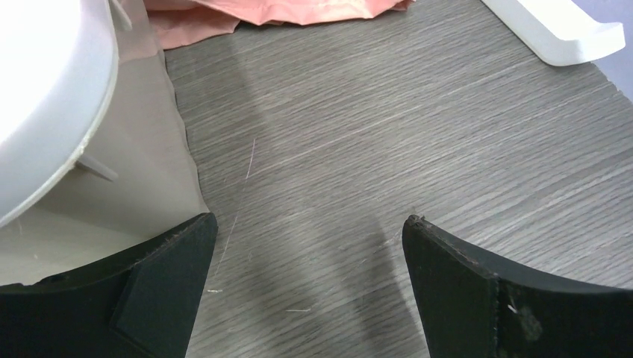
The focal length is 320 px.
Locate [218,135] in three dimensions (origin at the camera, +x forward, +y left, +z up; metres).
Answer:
(0.214, 0.062, 0.032)

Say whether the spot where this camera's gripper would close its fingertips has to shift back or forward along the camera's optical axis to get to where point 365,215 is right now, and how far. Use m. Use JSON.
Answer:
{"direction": "forward", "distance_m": 0.038}

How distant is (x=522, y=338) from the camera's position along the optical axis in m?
0.066

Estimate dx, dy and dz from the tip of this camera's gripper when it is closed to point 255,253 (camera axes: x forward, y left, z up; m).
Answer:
(0.034, 0.029, -0.022)

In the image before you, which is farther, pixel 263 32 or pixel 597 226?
pixel 263 32

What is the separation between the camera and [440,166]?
19.6 centimetres

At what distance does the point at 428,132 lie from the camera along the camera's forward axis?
20.5 centimetres

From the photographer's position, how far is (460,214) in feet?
0.603

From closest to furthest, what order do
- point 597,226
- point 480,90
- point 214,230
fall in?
point 214,230 < point 597,226 < point 480,90

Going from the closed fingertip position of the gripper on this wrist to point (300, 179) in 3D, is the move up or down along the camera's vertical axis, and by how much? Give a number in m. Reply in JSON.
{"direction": "up", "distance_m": 0.020}

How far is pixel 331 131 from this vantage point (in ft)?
0.688

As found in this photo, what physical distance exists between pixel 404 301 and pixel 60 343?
0.484 feet

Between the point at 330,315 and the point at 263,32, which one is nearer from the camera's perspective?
the point at 330,315

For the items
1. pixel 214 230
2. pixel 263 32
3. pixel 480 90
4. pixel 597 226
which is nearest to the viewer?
pixel 214 230

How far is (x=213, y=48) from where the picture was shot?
9.56 inches

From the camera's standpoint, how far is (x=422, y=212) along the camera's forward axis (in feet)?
0.610

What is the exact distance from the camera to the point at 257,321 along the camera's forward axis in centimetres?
16.9

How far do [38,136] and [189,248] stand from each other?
0.064 meters

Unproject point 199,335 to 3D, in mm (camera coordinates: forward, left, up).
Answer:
(169, 59, -80)

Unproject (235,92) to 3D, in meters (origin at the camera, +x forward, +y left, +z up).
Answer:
(0.226, 0.054, 0.063)

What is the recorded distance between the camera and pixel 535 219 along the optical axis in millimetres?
180

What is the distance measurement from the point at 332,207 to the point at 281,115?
73 millimetres

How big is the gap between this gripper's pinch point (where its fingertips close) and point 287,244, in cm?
4.0

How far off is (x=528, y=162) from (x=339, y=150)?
11.4cm

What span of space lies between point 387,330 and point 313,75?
0.552 feet

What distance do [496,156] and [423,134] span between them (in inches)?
1.76
